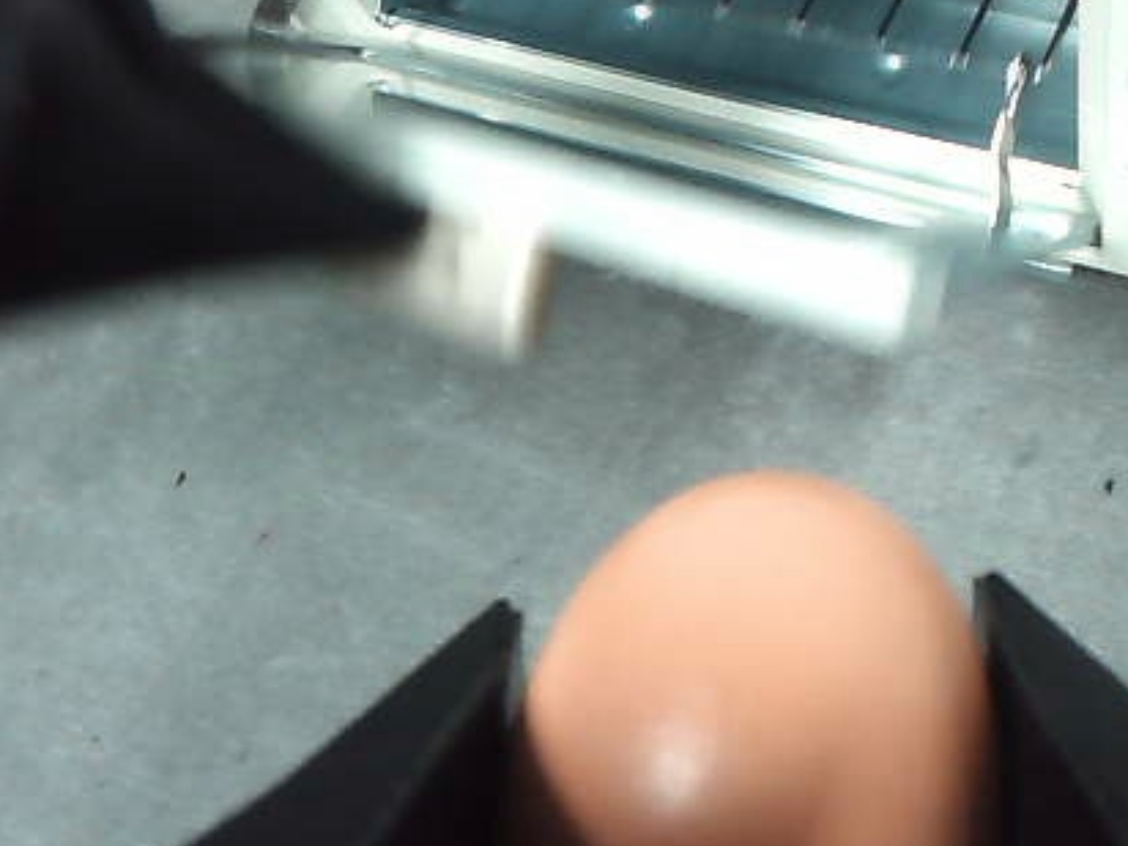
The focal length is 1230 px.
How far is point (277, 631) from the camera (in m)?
0.382
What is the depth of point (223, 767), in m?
0.364
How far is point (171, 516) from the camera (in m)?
0.412
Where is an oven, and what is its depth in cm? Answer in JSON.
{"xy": [800, 1], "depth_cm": 44.9}
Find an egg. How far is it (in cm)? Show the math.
Location: (751, 789)
Endpoints: (518, 733), (989, 733)
Size in pixels = 989 - 518 = 471 px
Physical size ≈ 3.8 cm
Distance from the camera = focal length · physical size / size in pixels = 1230 · 3.8 / 471 = 9.9 cm
